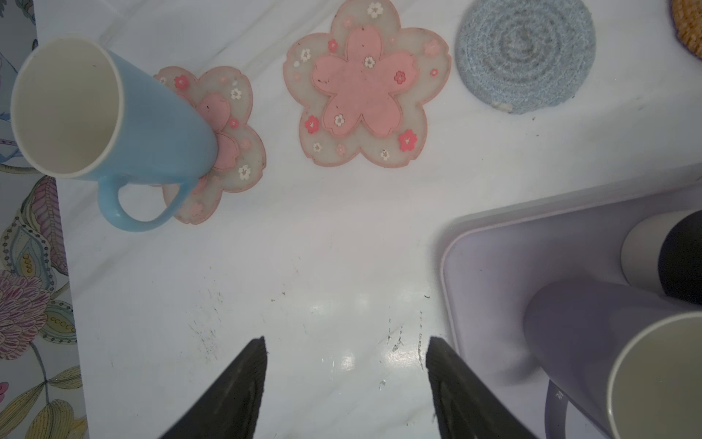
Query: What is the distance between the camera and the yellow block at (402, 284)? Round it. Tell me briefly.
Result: No yellow block in view, so I can't say.
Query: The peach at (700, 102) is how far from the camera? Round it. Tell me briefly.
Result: I can't spot any peach.
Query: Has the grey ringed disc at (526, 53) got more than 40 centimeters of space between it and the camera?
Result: Nope.
